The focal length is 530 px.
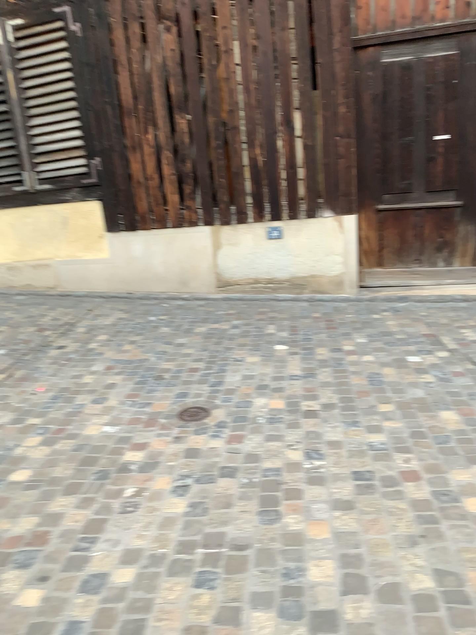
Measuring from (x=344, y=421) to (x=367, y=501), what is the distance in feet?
2.22

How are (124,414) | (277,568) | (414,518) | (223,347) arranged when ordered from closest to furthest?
(277,568) → (414,518) → (124,414) → (223,347)

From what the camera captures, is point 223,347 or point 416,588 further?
point 223,347

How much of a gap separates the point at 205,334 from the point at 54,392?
4.39 ft

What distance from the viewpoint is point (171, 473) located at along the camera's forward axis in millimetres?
2469

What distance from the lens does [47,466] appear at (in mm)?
2623

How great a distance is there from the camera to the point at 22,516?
7.44 feet

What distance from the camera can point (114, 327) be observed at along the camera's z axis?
15.3 ft

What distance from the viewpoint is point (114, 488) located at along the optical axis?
7.86 feet

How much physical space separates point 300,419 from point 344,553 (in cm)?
103

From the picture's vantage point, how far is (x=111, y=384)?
3.52 meters

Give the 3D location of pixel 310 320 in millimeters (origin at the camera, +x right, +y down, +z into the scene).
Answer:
(613, 38, 4574)

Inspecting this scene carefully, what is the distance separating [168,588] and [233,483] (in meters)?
0.62

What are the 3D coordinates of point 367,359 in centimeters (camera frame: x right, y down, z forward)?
(87, 30, 360)

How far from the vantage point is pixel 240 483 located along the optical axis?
235 cm

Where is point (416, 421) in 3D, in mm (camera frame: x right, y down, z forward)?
(911, 544, 2717)

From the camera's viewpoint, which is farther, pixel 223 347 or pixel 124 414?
pixel 223 347

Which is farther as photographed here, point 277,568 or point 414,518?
point 414,518

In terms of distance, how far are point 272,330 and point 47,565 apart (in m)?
2.74

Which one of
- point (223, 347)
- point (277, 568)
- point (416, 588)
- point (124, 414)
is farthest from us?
point (223, 347)

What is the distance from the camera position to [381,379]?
3264 millimetres

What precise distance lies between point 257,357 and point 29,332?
212 cm

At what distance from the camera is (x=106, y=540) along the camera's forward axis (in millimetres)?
2062
